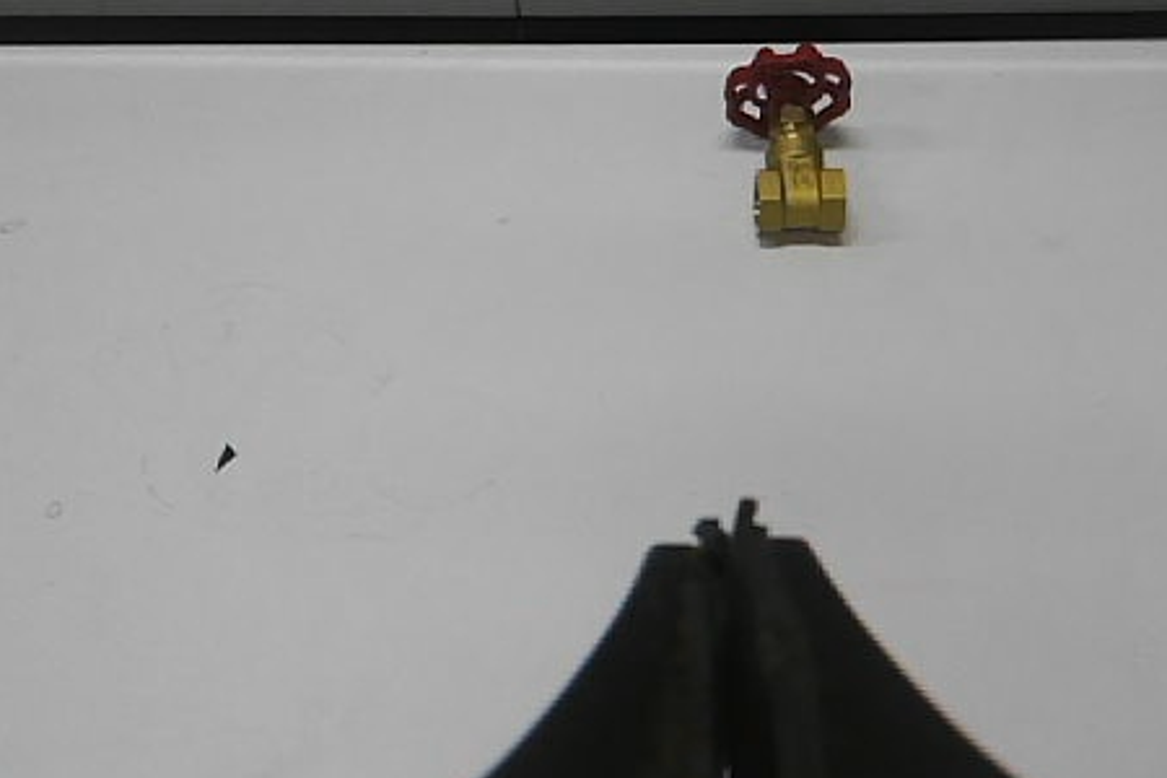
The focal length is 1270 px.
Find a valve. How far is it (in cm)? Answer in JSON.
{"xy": [789, 94], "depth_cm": 50.6}
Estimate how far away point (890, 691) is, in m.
0.09
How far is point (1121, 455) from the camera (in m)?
0.42
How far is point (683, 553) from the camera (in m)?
0.12
